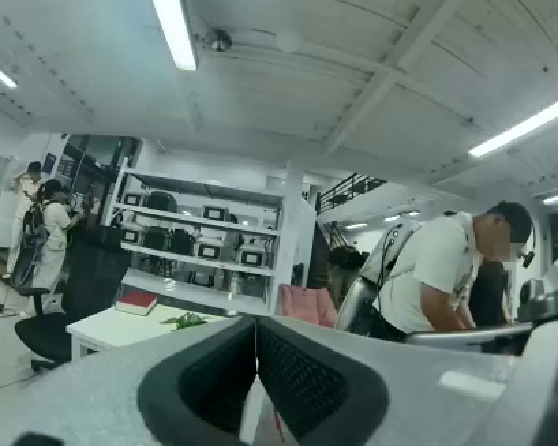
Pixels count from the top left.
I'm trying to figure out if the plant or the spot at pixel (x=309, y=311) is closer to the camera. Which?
The plant
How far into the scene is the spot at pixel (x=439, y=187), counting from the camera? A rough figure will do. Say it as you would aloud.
Eleven feet
